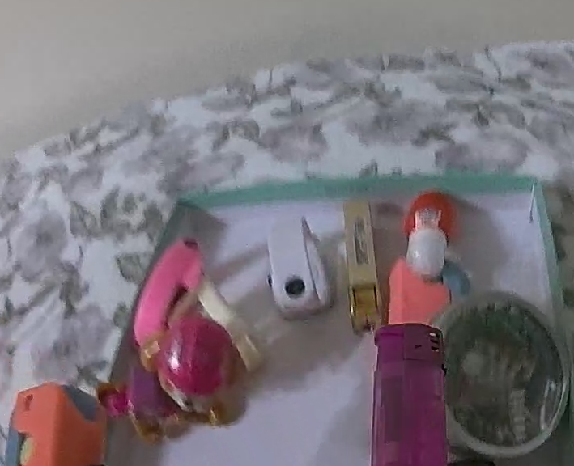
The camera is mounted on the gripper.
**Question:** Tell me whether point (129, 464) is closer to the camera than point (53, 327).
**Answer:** Yes.

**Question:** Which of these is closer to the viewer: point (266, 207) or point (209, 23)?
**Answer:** Point (266, 207).

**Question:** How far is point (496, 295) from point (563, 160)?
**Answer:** 18.3 cm.

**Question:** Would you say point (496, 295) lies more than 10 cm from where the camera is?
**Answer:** Yes.

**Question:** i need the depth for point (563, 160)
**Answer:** 31.3 cm.

